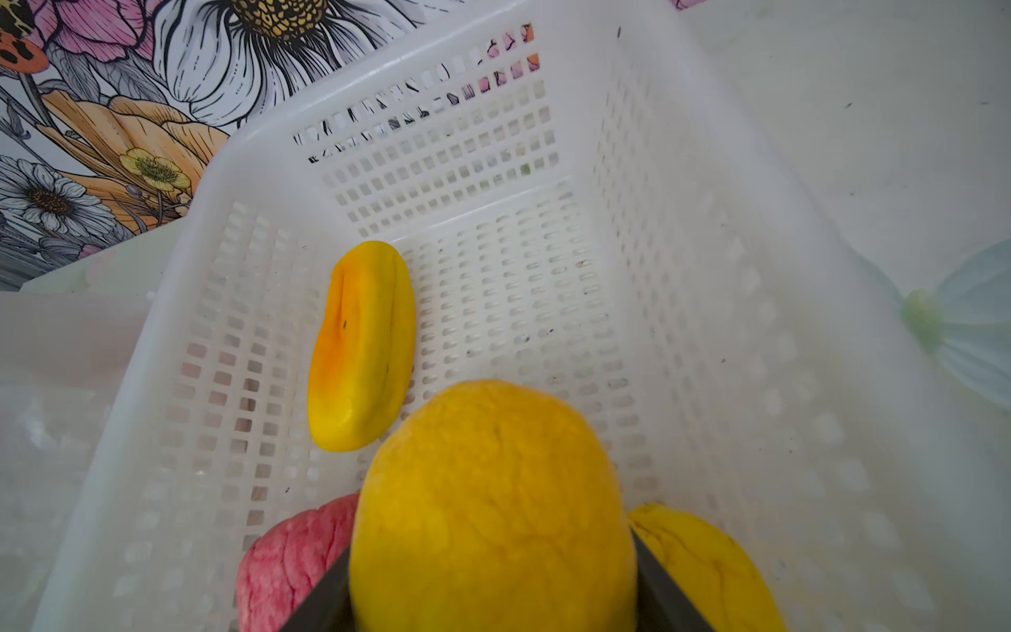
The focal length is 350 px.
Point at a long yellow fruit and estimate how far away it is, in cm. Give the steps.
Position in the image: (363, 356)
Opposite edges: (344, 451), (386, 244)
Span in pixels = sqrt((386 - 344)**2 + (451 - 244)**2) = 211 px
True span ~ 12.1 cm
Distance = focal length * true span / span in pixels = 350 * 12.1 / 211 = 20.1 cm
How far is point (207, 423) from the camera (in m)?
0.179
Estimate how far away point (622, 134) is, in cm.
18.5
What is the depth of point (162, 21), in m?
0.311
